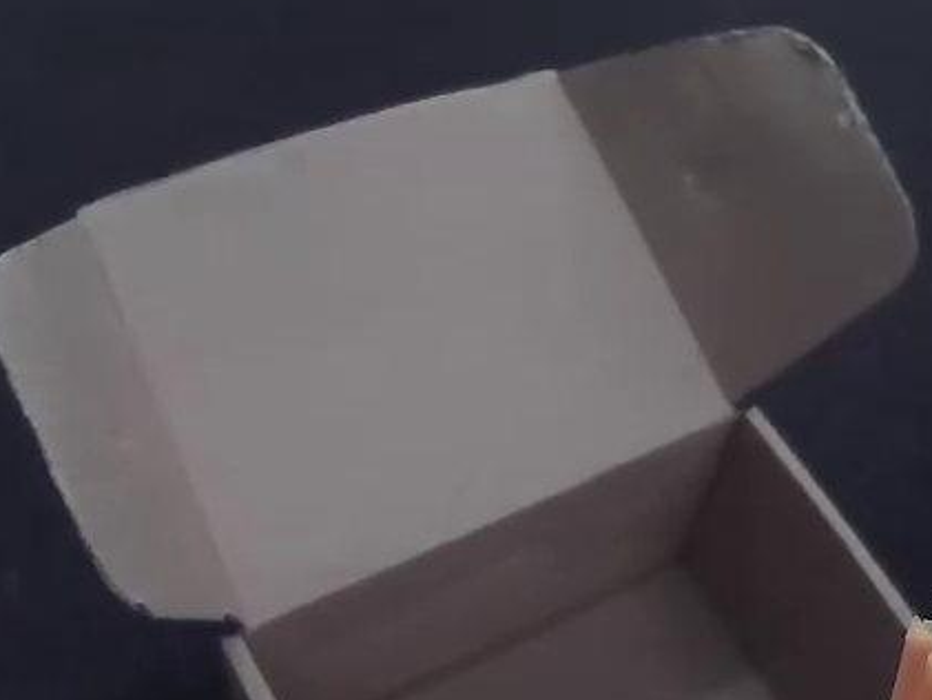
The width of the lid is 126 mm.
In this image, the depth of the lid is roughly 338 mm.
